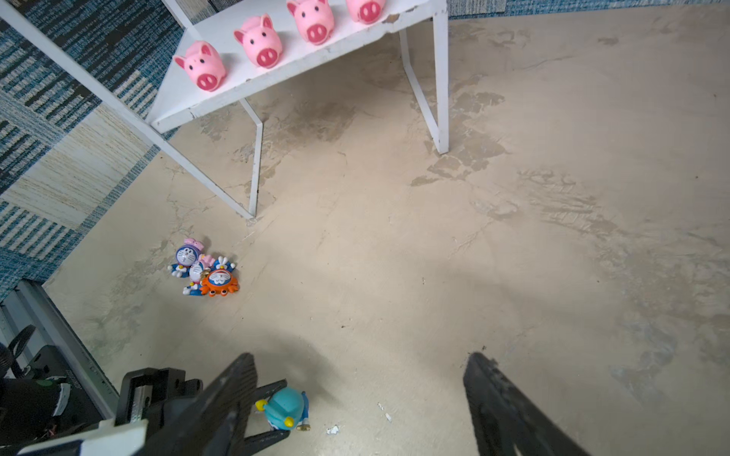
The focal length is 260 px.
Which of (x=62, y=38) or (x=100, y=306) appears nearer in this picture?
(x=100, y=306)

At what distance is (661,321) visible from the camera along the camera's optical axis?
200mm

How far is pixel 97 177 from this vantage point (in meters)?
0.546

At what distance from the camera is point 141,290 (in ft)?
1.251

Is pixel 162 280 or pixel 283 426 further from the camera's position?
pixel 162 280

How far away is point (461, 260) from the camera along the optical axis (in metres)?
0.266

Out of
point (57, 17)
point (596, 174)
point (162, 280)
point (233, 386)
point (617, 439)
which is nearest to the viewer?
point (233, 386)

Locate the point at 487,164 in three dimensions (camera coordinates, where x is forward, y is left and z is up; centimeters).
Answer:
(30.8, -15.1, 6.7)

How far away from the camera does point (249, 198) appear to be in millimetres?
397

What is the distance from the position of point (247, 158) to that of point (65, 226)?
16.71 inches

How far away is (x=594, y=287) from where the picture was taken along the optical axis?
222 millimetres

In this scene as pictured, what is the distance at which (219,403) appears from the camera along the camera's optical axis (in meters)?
0.072

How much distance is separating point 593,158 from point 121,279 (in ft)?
2.161

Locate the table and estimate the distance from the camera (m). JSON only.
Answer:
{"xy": [319, 57], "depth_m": 0.212}

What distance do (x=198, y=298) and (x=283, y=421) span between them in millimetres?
228

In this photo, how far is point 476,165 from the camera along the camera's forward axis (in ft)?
1.022

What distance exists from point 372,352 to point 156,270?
358 mm

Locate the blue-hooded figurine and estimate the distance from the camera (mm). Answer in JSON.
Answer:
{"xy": [286, 407], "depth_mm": 194}

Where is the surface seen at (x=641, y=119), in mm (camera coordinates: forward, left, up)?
(277, -303, 106)
